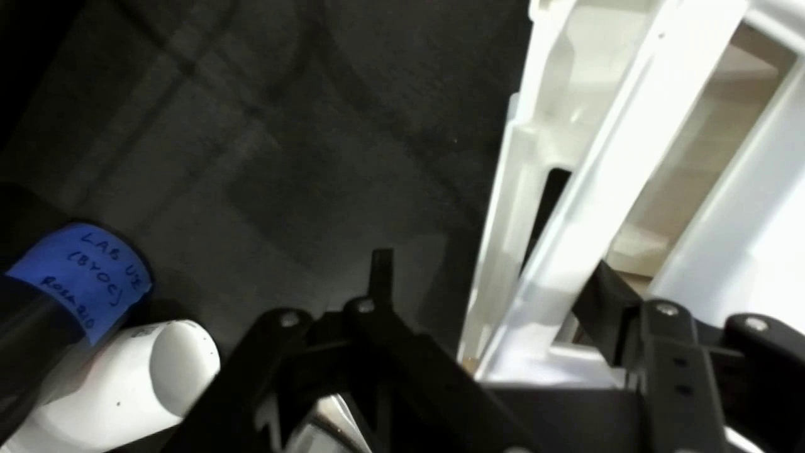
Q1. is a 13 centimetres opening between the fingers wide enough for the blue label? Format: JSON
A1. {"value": true}

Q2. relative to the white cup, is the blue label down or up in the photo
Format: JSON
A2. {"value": "up"}

